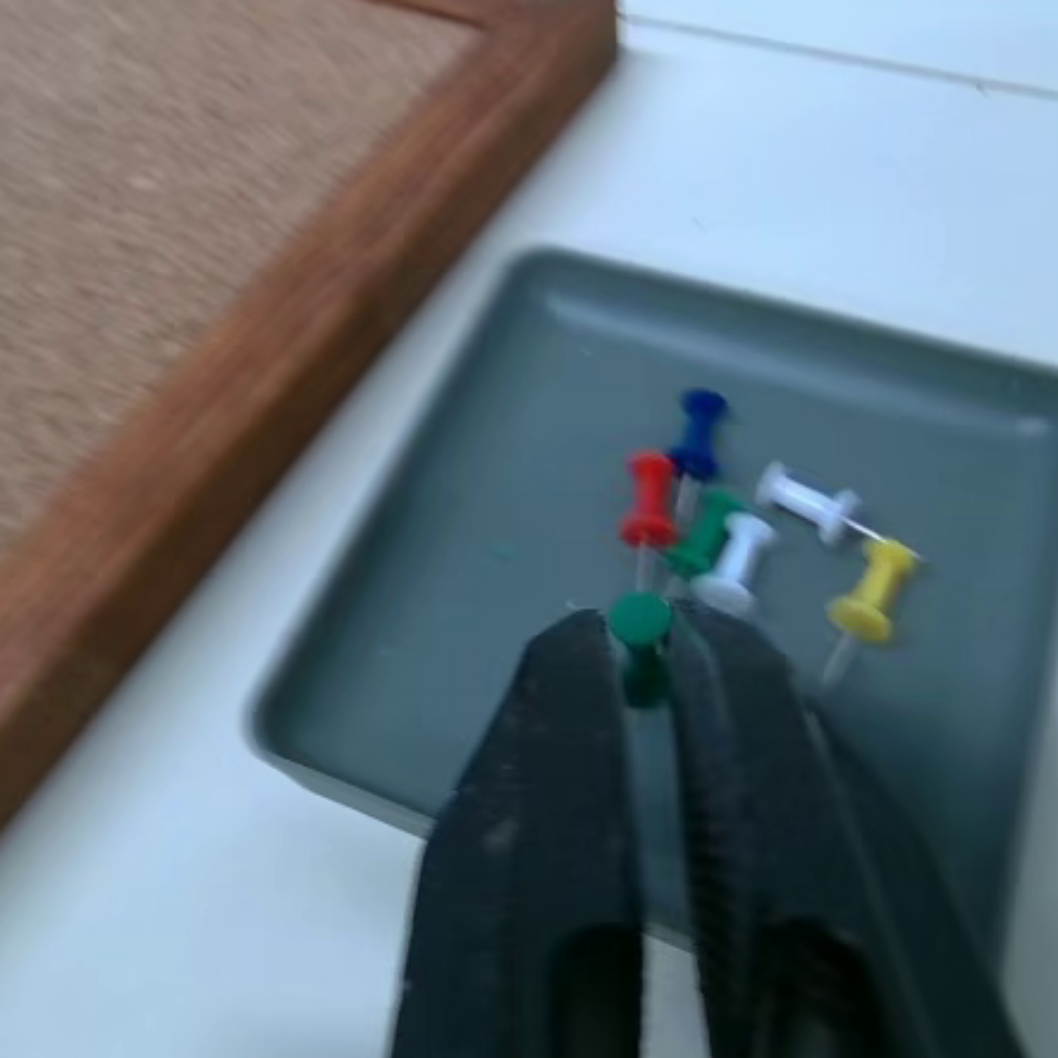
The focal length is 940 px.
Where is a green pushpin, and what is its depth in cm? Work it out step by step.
Pixel: (638, 617)
Opposite edges: (641, 593), (641, 705)
Size in the image = 705 - 593 = 112 px
Real size ≈ 1.2 cm
Distance = focal length * real size / size in the image = 940 * 1.2 / 112 = 10.1 cm
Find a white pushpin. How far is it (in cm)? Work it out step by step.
Pixel: (825, 509)
Opposite edges: (765, 473), (873, 539)
Size in the image = sqrt((873 - 765)^2 + (539 - 473)^2) = 127 px
Real size ≈ 2.0 cm
Distance = focal length * real size / size in the image = 940 * 2.0 / 127 = 14.8 cm
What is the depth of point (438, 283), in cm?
17.3
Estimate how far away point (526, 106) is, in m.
0.179
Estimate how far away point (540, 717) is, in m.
0.076
